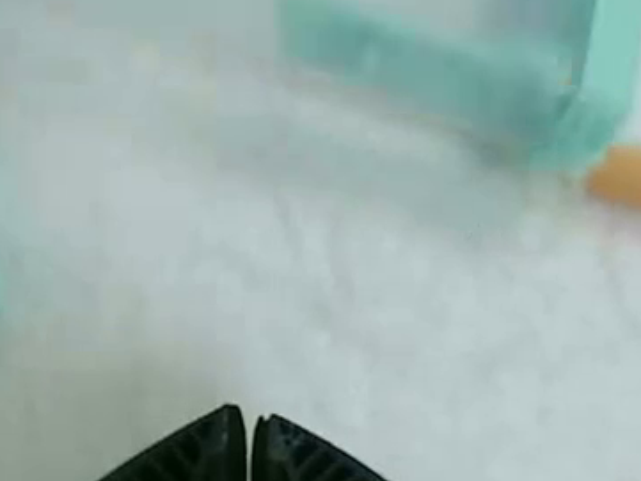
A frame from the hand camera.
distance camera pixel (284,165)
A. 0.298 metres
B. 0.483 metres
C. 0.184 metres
C
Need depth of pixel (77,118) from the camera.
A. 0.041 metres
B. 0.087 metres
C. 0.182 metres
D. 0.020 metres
C
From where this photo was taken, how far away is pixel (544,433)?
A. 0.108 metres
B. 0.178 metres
B
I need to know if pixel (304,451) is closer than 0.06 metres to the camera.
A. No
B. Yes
A
